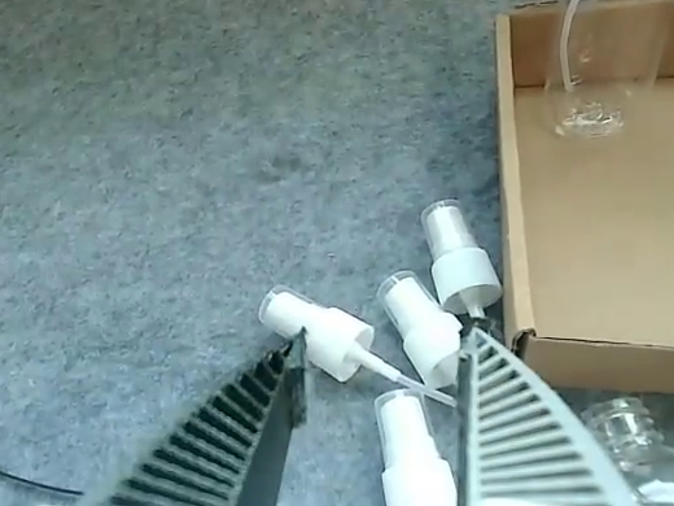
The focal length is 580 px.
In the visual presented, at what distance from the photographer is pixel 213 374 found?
23.0cm

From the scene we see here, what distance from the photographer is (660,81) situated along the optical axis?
269 mm

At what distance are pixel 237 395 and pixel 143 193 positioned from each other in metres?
0.20

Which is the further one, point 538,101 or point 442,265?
point 538,101

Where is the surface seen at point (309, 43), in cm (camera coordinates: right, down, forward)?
(-1.6, -11.7, 33.0)

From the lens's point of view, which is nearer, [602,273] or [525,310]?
[525,310]

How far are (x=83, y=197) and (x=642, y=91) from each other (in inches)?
10.28

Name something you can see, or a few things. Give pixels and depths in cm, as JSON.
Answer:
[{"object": "spray tops", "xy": [420, 330], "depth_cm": 19.9}]

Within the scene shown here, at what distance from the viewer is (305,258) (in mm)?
252

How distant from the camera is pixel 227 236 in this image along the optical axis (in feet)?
0.87

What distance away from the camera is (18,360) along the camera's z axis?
24.9 cm

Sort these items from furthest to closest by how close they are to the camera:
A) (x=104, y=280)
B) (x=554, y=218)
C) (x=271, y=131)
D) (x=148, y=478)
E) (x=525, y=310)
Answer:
(x=271, y=131), (x=104, y=280), (x=554, y=218), (x=525, y=310), (x=148, y=478)

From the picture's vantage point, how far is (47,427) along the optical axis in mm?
230

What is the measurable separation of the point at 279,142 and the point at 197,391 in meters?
0.13

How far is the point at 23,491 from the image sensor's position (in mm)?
217

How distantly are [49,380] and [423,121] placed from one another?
20.3 centimetres

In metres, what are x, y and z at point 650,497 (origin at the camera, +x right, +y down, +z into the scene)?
(0.096, 0.075, 0.182)

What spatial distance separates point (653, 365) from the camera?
0.18 m
